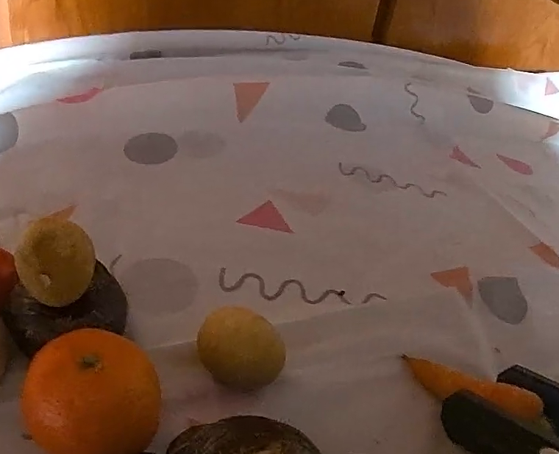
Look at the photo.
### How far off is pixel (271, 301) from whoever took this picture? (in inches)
7 inches

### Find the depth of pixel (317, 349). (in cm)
16 centimeters

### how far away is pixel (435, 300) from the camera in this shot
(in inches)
7 inches

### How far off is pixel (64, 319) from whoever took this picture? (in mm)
125 millimeters

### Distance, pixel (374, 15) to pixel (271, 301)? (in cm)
40 centimeters

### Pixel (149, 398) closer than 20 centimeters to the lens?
yes

